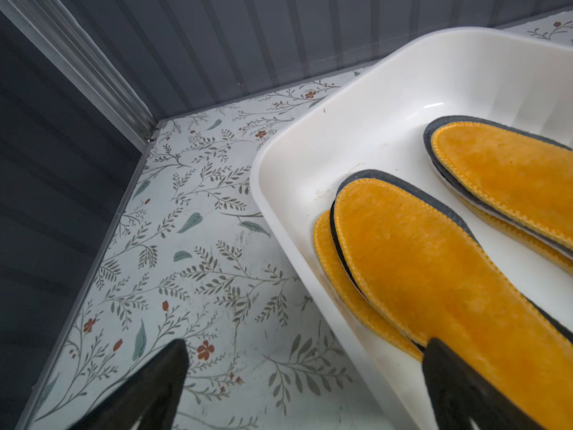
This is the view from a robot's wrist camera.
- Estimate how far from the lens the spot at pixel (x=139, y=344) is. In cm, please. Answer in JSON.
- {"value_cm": 22.8}
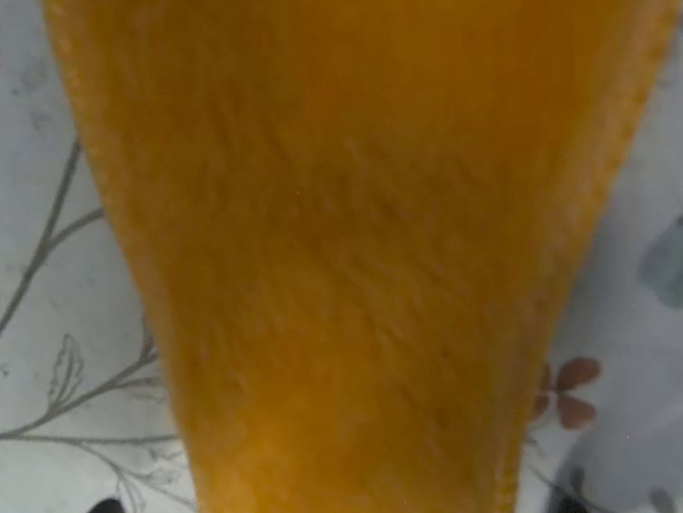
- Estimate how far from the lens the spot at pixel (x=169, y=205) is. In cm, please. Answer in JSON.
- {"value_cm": 7.8}
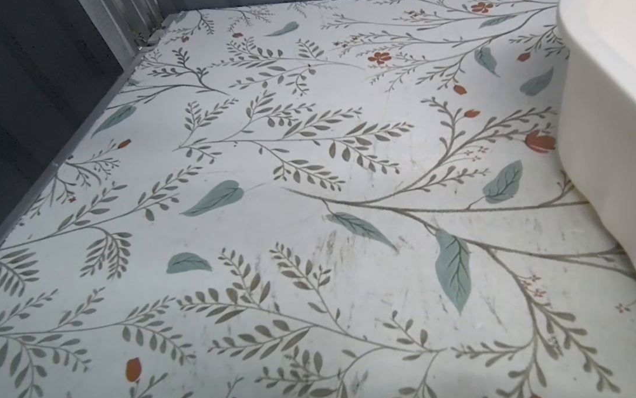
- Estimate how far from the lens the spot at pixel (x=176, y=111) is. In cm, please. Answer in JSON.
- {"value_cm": 28.9}
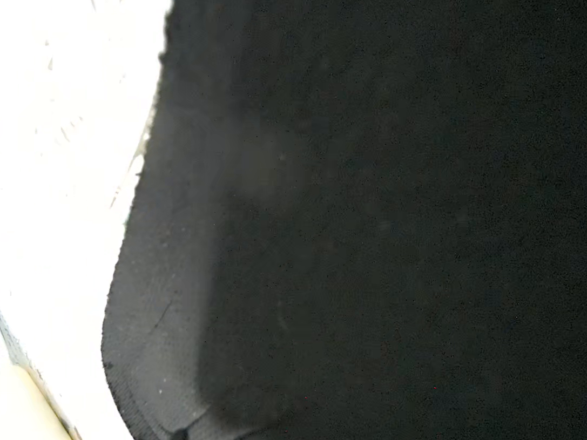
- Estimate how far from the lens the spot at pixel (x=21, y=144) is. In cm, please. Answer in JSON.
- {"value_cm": 15.8}
